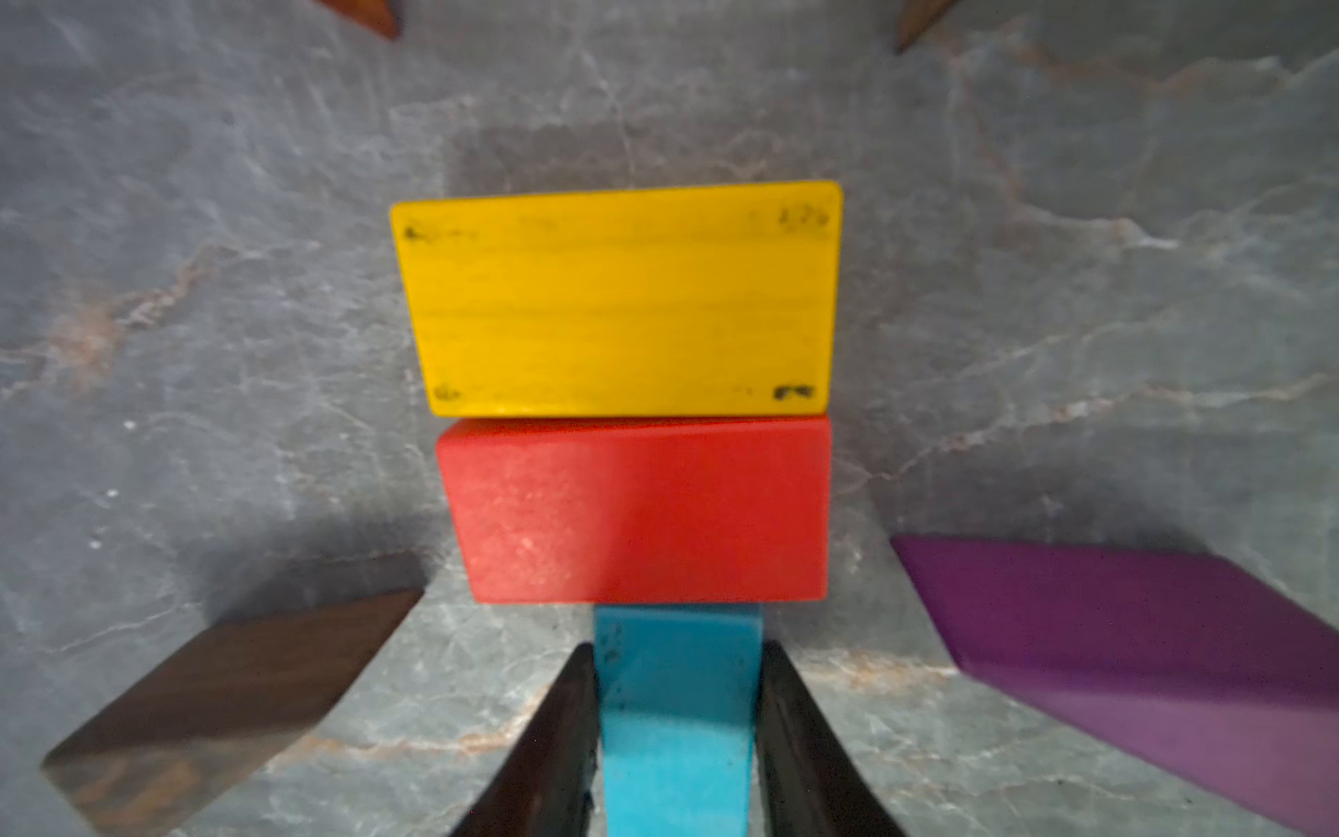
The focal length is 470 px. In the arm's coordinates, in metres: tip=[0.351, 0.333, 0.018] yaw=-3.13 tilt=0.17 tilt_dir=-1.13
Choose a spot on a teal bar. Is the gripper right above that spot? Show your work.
Teal bar: at (677, 696)
Going straight down, the gripper lands at: (673, 676)
Error right in the image ≈ 0.001 m
Error up in the image ≈ 0.005 m (measured parallel to the ground, though from here the point appears below the landing spot)
Image right, in the arm's axes = (cos(yaw), sin(yaw)) = (cos(-3.13), sin(-3.13)) = (-1.000, -0.012)
Image up, in the arm's axes = (-sin(yaw), cos(yaw)) = (0.012, -1.000)
Move = error right · image right + error up · image up = 0.001 · (-1.000, -0.012) + 0.005 · (0.012, -1.000) = (-0.001, -0.005) m
New position = tip + move = (0.351, 0.333) + (-0.001, -0.005) = (0.350, 0.328) m
Length of the move = √((-0.001)² + (-0.005)²) = 0.005 m
Lined up (within 0.02 m)? 0.005 < 0.02, so yes
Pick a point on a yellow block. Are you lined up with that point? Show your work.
Yellow block: at (619, 300)
Going straight down, the gripper lands at: (673, 676)
Error right in the image ≈ -0.007 m
Error up in the image ≈ 0.071 m
Image right, in the arm's axes = (cos(yaw), sin(yaw)) = (cos(-3.13), sin(-3.13)) = (-1.000, -0.012)
Image up, in the arm's axes = (-sin(yaw), cos(yaw)) = (0.012, -1.000)
Move = error right · image right + error up · image up = -0.007 · (-1.000, -0.012) + 0.071 · (0.012, -1.000) = (0.008, -0.071) m
New position = tip + move = (0.351, 0.333) + (0.008, -0.071) = (0.359, 0.262) m
Length of the move = √(0.008² + (-0.071)²) = 0.071 m
Lined up (within 0.02 m)? 0.071 ≥ 0.02, so no
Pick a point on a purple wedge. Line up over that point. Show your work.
Purple wedge: at (1130, 667)
Going straight down, the gripper lands at: (673, 676)
Error right in the image ≈ 0.064 m
Error up in the image ≈ 0.026 m
Image right, in the arm's axes = (cos(yaw), sin(yaw)) = (cos(-3.13), sin(-3.13)) = (-1.000, -0.012)
Image up, in the arm's axes = (-sin(yaw), cos(yaw)) = (0.012, -1.000)
Move = error right · image right + error up · image up = 0.064 · (-1.000, -0.012) + 0.026 · (0.012, -1.000) = (-0.064, -0.027) m
New position = tip + move = (0.351, 0.333) + (-0.064, -0.027) = (0.287, 0.306) m
Length of the move = √((-0.064)² + (-0.027)²) = 0.069 m
Already lined up (within 0.02 m)? 0.069 ≥ 0.02, so no
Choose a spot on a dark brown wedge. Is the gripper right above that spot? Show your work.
Dark brown wedge: at (217, 696)
Going straight down, the gripper lands at: (673, 676)
Error right in the image ≈ -0.083 m
Error up in the image ≈ 0.004 m
Image right, in the arm's axes = (cos(yaw), sin(yaw)) = (cos(-3.13), sin(-3.13)) = (-1.000, -0.012)
Image up, in the arm's axes = (-sin(yaw), cos(yaw)) = (0.012, -1.000)
Move = error right · image right + error up · image up = -0.083 · (-1.000, -0.012) + 0.004 · (0.012, -1.000) = (0.083, -0.003) m
New position = tip + move = (0.351, 0.333) + (0.083, -0.003) = (0.434, 0.330) m
Length of the move = √(0.083² + (-0.003)²) = 0.083 m
Lined up (within 0.02 m)? 0.083 ≥ 0.02, so no
